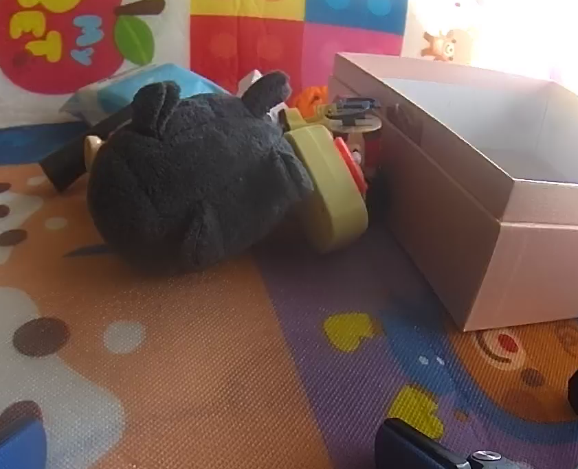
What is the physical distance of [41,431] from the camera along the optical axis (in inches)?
4.81

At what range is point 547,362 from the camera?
0.194 meters

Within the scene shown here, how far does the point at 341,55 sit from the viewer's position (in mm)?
321

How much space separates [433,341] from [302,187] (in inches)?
3.14

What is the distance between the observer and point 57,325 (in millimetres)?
183

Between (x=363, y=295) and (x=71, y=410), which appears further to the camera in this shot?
(x=363, y=295)

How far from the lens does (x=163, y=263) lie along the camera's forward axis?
19.0cm

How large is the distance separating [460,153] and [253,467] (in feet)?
0.463

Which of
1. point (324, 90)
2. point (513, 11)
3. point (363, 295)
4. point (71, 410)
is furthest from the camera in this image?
point (513, 11)

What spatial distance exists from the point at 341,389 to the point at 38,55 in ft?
1.168

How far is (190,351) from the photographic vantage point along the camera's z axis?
180 mm

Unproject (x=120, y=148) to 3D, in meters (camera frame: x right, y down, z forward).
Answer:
(-0.062, -0.033, 0.184)

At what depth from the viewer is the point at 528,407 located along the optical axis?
0.564 feet

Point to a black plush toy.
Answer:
(186,185)

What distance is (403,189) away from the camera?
9.71 inches

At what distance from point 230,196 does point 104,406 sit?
8.8 cm

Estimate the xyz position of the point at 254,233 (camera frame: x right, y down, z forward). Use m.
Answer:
(-0.013, -0.001, 0.199)

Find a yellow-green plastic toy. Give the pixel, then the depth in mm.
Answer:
(335,191), 217 mm
